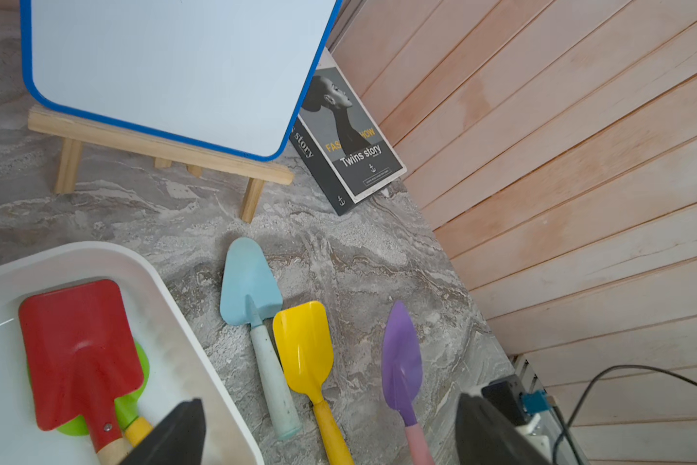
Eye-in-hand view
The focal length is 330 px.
Would a robot be mistaken if it reported that the red shovel seen at (84,365) appears right of the light blue shovel seen at (249,302) in the camera image? -> yes
From the camera's view, the light blue shovel seen at (249,302) is not on which side of the red shovel seen at (84,365): right or left? -> left
